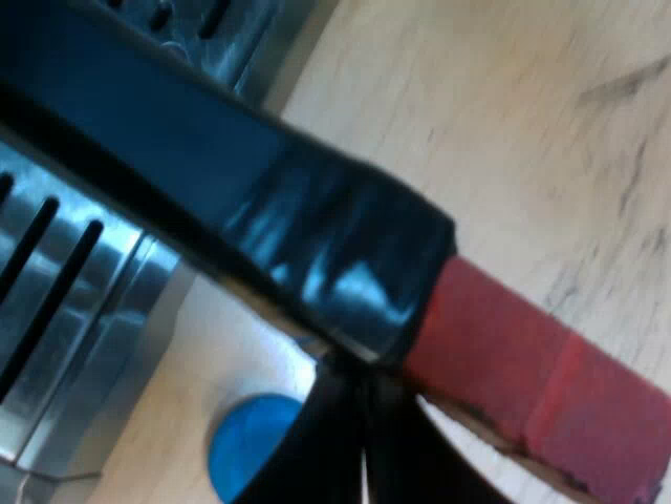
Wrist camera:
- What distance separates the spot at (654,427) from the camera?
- 9.6 centimeters
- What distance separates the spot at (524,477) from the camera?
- 29.6 centimeters
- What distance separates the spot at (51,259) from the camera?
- 20.8 centimeters
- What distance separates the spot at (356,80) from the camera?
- 30.1 centimeters
